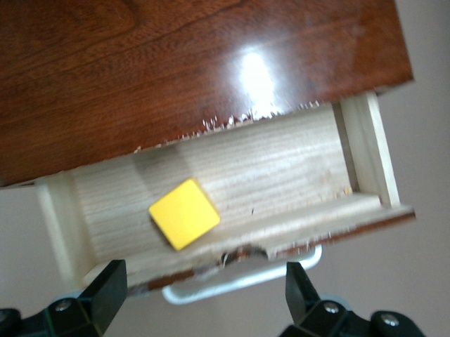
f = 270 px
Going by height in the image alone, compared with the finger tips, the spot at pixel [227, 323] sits lower.
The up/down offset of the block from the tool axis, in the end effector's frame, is 0.4 in up.
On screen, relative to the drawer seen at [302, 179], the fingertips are lower.
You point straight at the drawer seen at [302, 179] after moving 3.8 in right and 1.3 in up.
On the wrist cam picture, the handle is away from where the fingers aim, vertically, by 2.9 in down.
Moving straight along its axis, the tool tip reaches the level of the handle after 3.9 in.
